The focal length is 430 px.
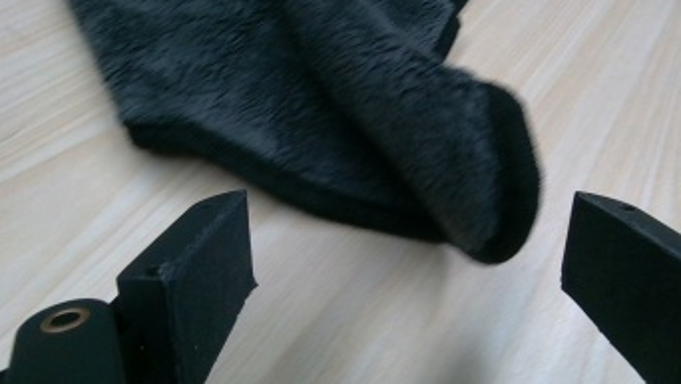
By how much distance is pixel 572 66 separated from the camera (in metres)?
0.198

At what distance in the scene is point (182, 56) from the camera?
0.179 meters

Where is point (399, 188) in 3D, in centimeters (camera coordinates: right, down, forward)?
(2.0, -0.1, 14.6)

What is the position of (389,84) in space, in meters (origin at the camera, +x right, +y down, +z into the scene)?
(0.014, -0.031, 0.124)

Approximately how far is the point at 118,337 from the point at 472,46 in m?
0.190

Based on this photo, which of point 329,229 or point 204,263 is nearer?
point 204,263

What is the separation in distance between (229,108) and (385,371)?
0.352ft

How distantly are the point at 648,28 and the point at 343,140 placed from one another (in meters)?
0.187

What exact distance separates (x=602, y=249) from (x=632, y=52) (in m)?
0.178

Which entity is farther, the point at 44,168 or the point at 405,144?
the point at 44,168

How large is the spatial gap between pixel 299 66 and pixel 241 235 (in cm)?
10.4

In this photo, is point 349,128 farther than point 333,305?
Yes

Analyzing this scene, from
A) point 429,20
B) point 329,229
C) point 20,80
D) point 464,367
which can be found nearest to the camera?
point 464,367

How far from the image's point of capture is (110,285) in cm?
13.1

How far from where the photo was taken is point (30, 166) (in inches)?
5.99

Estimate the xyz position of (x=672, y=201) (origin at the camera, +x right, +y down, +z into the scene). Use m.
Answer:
(0.127, 0.004, 0.156)

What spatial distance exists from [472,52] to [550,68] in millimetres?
37

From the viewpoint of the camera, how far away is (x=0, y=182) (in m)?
0.148

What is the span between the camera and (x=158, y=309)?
66 millimetres

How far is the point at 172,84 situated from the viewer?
17.0 centimetres

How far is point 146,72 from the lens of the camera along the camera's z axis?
172 mm

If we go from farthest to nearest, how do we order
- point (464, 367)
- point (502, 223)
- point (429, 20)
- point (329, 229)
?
1. point (429, 20)
2. point (329, 229)
3. point (464, 367)
4. point (502, 223)

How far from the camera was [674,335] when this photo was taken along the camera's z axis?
0.063m
